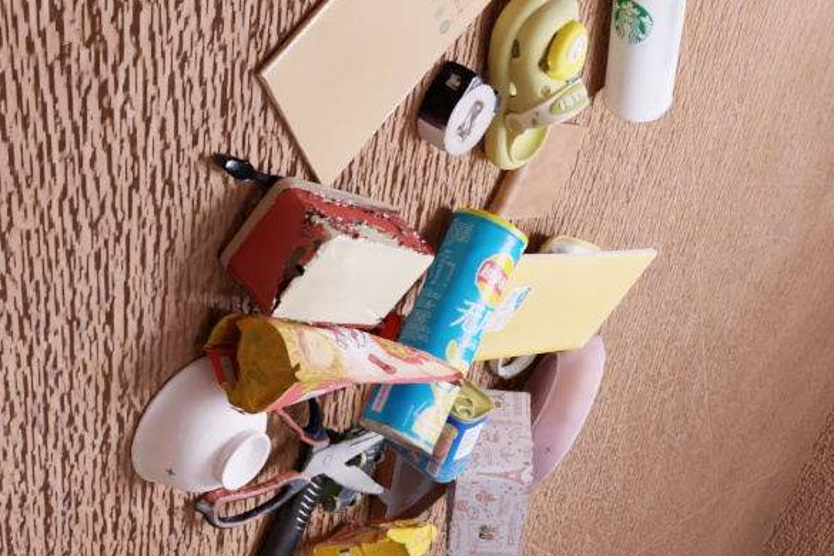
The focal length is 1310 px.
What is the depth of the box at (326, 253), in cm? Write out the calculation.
Endpoints: (256, 204), (392, 309)
Actual span: about 12.8 cm
Span in the image = sqrt((392 - 256)^2 + (309 - 204)^2) = 172 px
Depth = focal length * actual span / span in the image = 1310 * 12.8 / 172 = 97.5 cm
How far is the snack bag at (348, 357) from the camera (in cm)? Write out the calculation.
Endpoints: (204, 347), (459, 382)
Actual span: about 20.1 cm
Span in the image = sqrt((459 - 204)^2 + (382 - 347)^2) = 257 px
Depth = focal length * actual span / span in the image = 1310 * 20.1 / 257 = 102.5 cm
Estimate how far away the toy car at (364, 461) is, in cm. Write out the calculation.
Endpoints: (365, 432), (321, 506)
Actual span: about 8.2 cm
Span in the image = sqrt((365 - 321)^2 + (506 - 432)^2) = 86 px
Depth = focal length * actual span / span in the image = 1310 * 8.2 / 86 = 124.9 cm
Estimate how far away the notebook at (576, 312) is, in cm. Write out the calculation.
Endpoints: (475, 357), (656, 251)
Actual span: about 20.7 cm
Span in the image = sqrt((656 - 475)^2 + (357 - 251)^2) = 210 px
Depth = focal length * actual span / span in the image = 1310 * 20.7 / 210 = 129.1 cm
